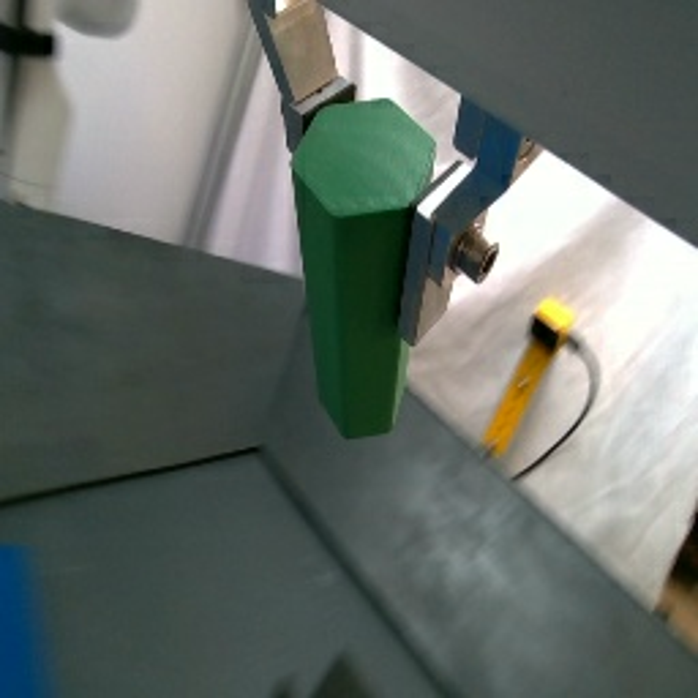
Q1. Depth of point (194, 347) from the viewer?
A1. The camera is 21.3 in from point (194, 347).

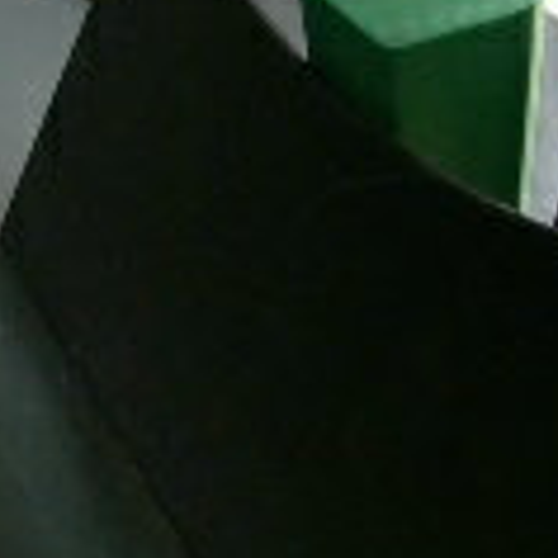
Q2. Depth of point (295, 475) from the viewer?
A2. The camera is 4.2 in from point (295, 475).

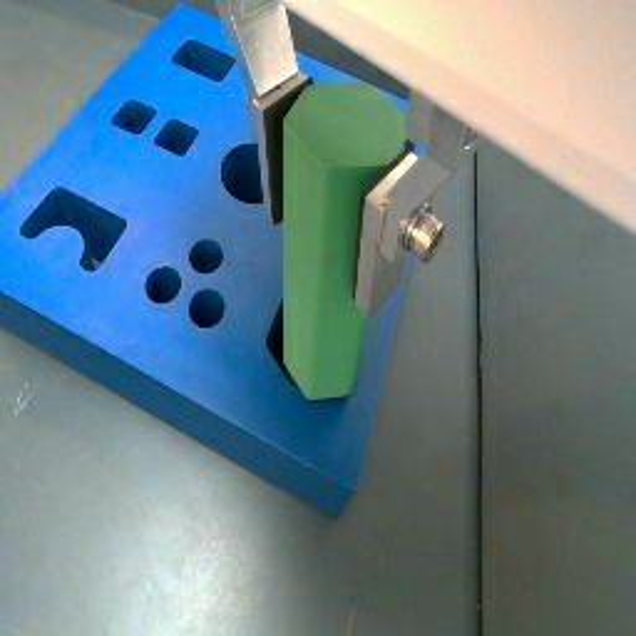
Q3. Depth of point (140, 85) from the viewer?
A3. The camera is 10.7 in from point (140, 85).

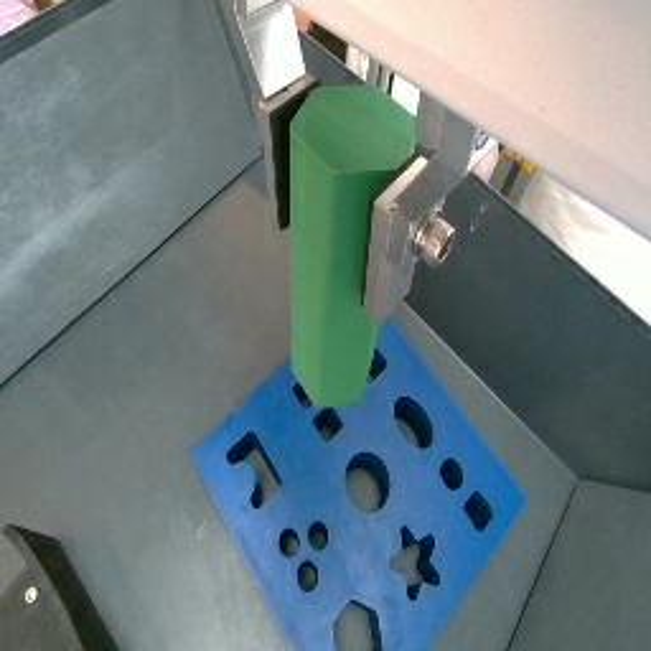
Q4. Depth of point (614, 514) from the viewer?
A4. The camera is 14.9 in from point (614, 514).

